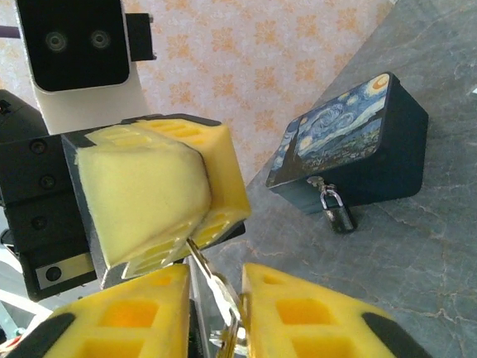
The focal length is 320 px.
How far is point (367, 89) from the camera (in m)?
0.379
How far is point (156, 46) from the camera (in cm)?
65.8
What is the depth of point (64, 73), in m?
0.138
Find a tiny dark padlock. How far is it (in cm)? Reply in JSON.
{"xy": [340, 217], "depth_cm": 37.1}
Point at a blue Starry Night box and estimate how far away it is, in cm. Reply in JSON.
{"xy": [362, 140], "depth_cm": 33.0}
